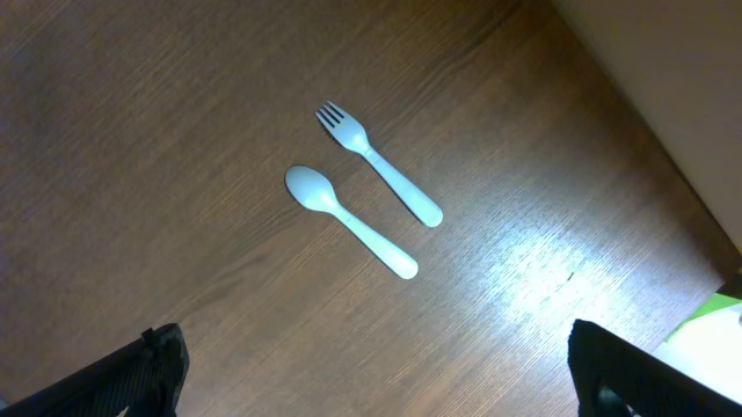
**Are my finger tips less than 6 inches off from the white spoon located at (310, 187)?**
nope

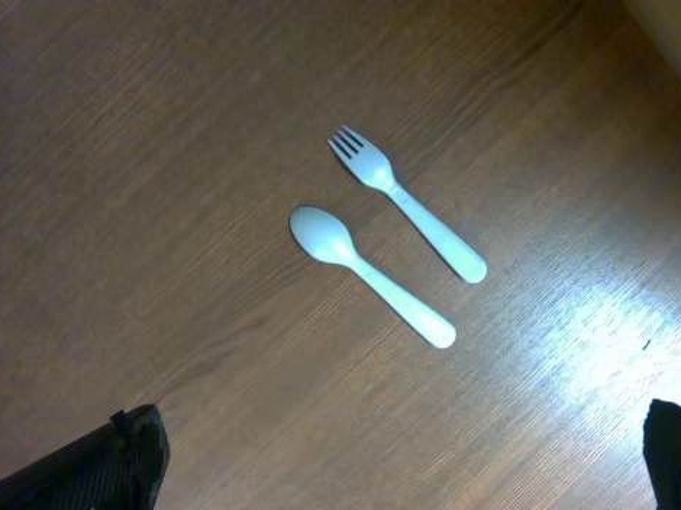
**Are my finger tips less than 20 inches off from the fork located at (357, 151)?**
yep

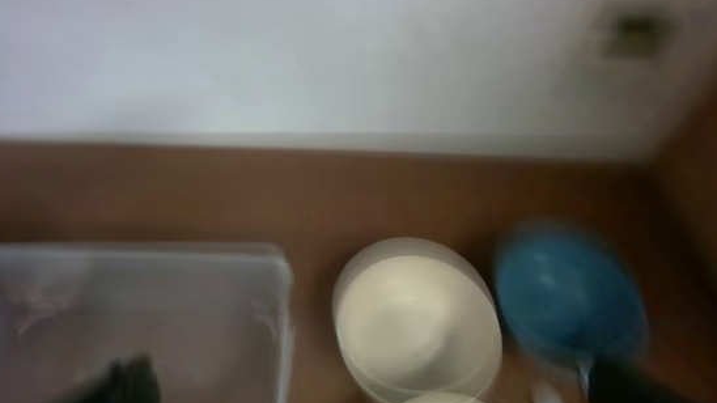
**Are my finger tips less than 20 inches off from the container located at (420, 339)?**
yep

